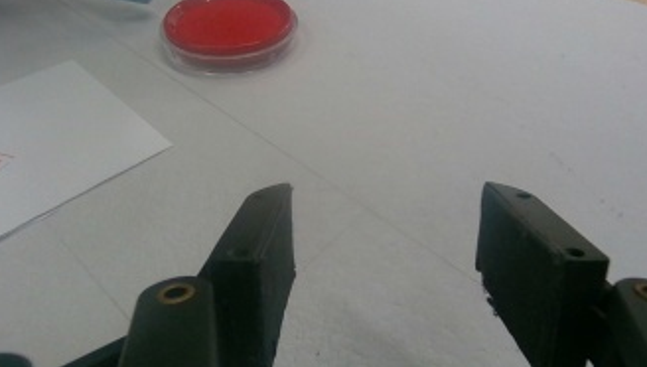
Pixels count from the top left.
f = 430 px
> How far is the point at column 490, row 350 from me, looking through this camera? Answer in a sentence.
Along the camera's viewing axis, the point at column 490, row 350 is 13.6 centimeters out.
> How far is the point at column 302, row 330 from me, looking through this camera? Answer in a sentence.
Along the camera's viewing axis, the point at column 302, row 330 is 14.3 centimeters out.
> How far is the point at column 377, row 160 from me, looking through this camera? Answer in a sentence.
Along the camera's viewing axis, the point at column 377, row 160 is 19.8 centimeters out.
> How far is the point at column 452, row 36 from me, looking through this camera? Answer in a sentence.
Along the camera's viewing axis, the point at column 452, row 36 is 27.5 centimeters out.
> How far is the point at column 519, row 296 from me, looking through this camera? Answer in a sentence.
Along the camera's viewing axis, the point at column 519, row 296 is 8.0 centimeters out.
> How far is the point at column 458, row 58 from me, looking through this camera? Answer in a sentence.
Along the camera's viewing axis, the point at column 458, row 58 is 25.7 centimeters out.
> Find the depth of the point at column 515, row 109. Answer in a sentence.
As far as I can tell, the point at column 515, row 109 is 22.3 centimeters from the camera.
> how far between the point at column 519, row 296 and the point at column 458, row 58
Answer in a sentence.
The actual distance between the point at column 519, row 296 and the point at column 458, row 58 is close to 20.7 centimeters.
